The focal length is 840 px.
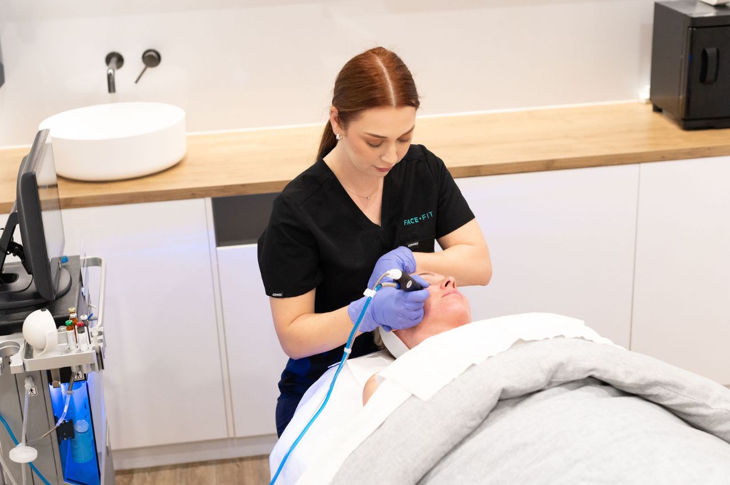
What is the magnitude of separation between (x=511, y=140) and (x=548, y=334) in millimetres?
1246

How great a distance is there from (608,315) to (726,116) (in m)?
0.74

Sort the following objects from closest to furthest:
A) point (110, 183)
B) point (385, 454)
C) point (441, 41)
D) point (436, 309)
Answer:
point (385, 454) < point (436, 309) < point (110, 183) < point (441, 41)

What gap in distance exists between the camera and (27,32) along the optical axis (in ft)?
8.73

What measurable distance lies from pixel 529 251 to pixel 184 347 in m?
1.09

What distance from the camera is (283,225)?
168 centimetres

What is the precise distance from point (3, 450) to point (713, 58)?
2.25 m

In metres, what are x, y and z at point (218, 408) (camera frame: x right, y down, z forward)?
(-0.46, 0.52, 2.62)

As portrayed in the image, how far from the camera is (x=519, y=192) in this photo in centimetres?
250

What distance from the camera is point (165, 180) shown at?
2.41 m

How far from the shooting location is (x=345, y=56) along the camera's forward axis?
2822mm

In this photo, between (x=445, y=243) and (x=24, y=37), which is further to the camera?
(x=24, y=37)

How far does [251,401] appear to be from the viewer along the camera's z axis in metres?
2.62

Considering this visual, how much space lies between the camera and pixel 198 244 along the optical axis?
243 centimetres

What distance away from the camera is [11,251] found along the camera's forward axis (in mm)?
1635

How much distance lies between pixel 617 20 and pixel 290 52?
1.13 meters

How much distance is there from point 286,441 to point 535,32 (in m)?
1.85

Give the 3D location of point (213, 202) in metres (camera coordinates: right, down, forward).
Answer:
(-0.45, -0.12, 2.49)

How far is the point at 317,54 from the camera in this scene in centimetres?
281

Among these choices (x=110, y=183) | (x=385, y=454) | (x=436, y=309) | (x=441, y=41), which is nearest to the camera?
(x=385, y=454)

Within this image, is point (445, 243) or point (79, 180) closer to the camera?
point (445, 243)

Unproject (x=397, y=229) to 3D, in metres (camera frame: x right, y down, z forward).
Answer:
(0.07, -0.03, 1.83)
